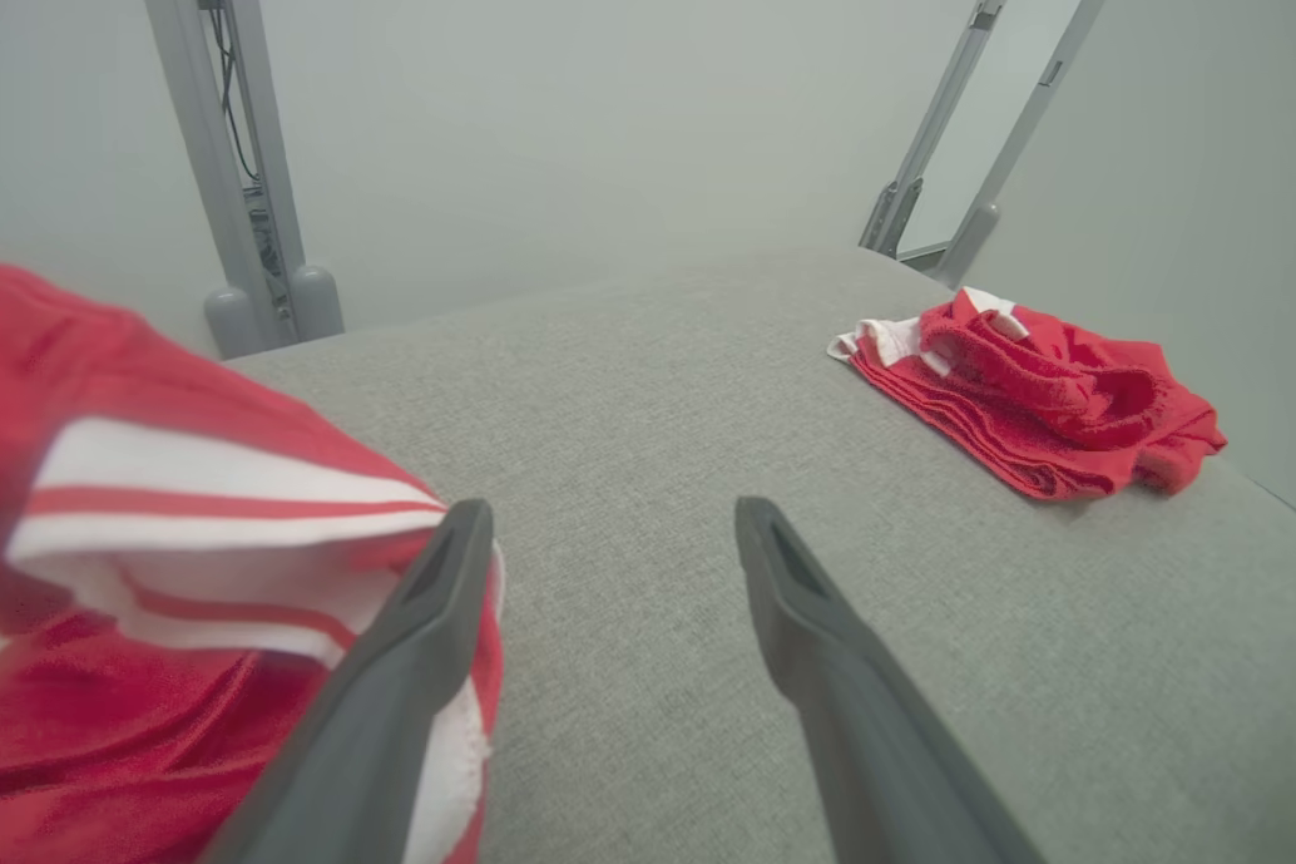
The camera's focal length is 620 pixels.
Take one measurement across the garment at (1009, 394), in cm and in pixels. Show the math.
Actual size ≈ 20.5 cm
Edges: (834, 341), (1206, 455)
Size in the image = sqrt((1206 - 834)^2 + (455 - 341)^2) = 389 px
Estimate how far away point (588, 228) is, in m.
0.732
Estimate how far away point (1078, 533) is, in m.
0.281
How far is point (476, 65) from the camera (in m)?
0.535
